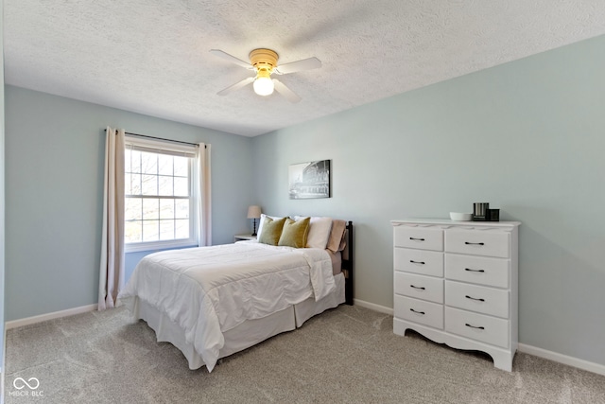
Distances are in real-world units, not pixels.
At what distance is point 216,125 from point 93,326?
2899 mm

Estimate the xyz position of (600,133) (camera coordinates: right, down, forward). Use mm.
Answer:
(2172, -496, 2100)

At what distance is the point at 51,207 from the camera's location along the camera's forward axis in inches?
122

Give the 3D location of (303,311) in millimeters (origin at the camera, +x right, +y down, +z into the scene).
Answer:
(14, 1117, 2938)

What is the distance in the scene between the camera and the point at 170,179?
414 centimetres

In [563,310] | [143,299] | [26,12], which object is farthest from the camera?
[143,299]

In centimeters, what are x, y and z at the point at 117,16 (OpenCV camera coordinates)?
(-121, -121, 188)

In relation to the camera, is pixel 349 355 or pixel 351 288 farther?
pixel 351 288

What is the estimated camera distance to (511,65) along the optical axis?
246cm

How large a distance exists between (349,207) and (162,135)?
271cm

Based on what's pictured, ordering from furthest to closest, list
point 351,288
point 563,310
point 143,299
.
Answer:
point 351,288
point 143,299
point 563,310

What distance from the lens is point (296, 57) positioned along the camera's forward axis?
7.79 feet

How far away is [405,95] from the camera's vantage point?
313 cm

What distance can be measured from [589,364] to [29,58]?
16.3 ft

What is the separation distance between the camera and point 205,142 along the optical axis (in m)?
4.43

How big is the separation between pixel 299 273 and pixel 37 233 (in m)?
2.77

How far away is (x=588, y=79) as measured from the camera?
2154 mm

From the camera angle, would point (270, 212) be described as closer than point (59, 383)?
No

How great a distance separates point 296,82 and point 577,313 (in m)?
3.02

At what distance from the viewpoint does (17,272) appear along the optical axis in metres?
2.90

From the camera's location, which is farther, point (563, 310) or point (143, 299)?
point (143, 299)

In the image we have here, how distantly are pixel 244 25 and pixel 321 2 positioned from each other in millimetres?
550

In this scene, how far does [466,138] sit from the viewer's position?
272 centimetres
